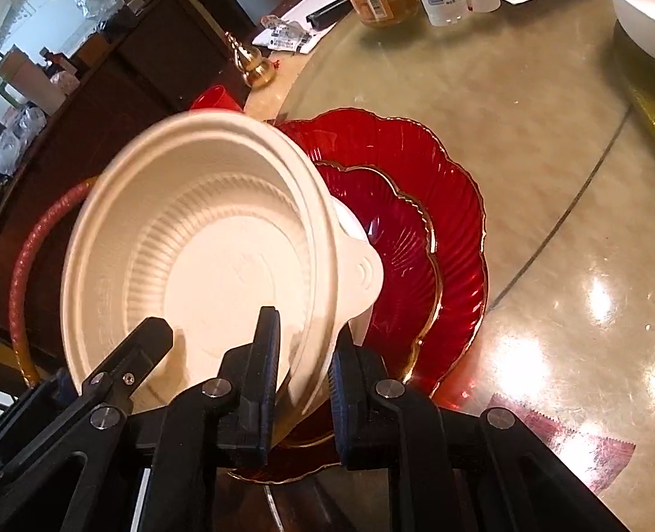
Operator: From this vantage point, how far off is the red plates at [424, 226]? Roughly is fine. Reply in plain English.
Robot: The estimated depth of the red plates at [424, 226] from the camera is 16 centimeters.
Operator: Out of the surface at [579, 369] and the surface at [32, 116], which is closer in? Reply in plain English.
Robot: In the depth comparison of the surface at [579, 369] and the surface at [32, 116], the closer one is the surface at [579, 369].
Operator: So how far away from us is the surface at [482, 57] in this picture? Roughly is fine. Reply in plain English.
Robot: The surface at [482, 57] is at a depth of 27 centimeters.
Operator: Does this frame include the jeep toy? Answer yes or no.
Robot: No
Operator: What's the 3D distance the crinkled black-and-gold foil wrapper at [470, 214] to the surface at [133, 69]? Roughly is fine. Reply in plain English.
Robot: No crinkled black-and-gold foil wrapper in view, so I can't say.
